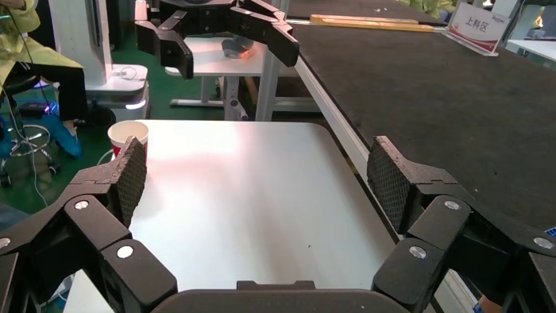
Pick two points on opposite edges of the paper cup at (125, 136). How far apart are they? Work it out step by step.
True size ≈ 8.4 cm
Edges: (109, 139), (148, 134)
Apparent size = √((148 − 109)² + (139 − 134)²) = 39 px
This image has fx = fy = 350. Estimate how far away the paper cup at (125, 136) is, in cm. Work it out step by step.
Distance = focal length × true size ÷ apparent size = 350 × 8.4 ÷ 39 = 75.4 cm
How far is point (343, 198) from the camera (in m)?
0.766
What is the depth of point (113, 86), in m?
2.348
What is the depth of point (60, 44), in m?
2.149
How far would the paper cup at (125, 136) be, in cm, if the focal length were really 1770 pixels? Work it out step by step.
Distance = focal length × true size ÷ apparent size = 1770 × 8.4 ÷ 39 = 381.2 cm
